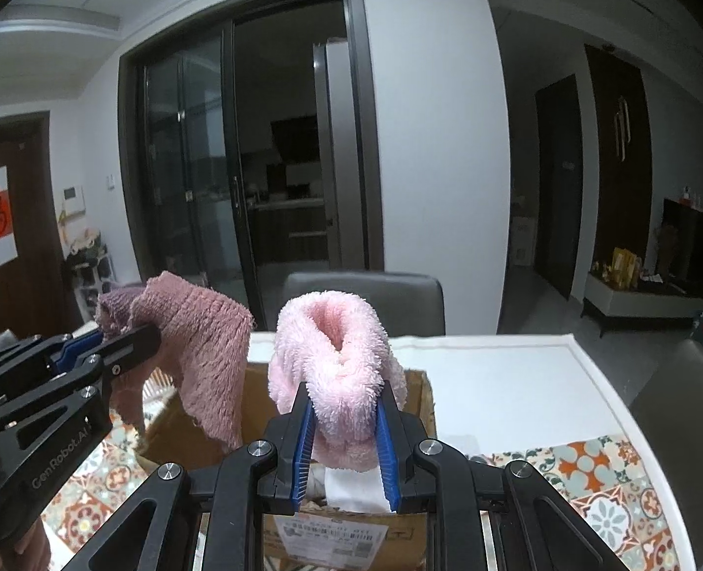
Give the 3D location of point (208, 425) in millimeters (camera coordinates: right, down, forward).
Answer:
(-75, 72, 133)

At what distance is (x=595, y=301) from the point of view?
1.78 m

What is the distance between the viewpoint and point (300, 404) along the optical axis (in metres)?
0.10

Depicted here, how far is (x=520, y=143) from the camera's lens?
9.026 feet

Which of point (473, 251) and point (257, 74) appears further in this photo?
point (257, 74)

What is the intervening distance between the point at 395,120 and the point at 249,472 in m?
1.36

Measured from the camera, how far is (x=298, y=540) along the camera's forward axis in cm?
16.3

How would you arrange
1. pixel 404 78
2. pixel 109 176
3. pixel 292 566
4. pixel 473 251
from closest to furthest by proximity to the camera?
pixel 292 566
pixel 404 78
pixel 473 251
pixel 109 176

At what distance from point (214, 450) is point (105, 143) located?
2163 millimetres

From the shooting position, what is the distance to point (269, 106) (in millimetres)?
3048

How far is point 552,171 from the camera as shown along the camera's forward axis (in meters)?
2.50

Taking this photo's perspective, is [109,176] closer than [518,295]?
Yes

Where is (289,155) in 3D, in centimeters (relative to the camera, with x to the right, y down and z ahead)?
(-71.7, -154.7, 331.3)

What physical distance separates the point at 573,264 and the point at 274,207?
3176mm

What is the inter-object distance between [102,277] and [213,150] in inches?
45.93

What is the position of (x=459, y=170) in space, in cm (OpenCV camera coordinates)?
(46.9, -50.8, 120.3)

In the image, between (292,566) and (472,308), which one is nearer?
(292,566)

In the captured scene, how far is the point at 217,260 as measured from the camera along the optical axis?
66.35 inches

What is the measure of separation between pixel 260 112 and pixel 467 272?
122.32 inches

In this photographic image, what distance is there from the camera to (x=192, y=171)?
59.09 inches

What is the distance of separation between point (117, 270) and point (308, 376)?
2279 millimetres

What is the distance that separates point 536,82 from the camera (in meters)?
2.34

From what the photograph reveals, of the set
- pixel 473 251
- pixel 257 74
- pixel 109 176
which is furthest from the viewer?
pixel 257 74
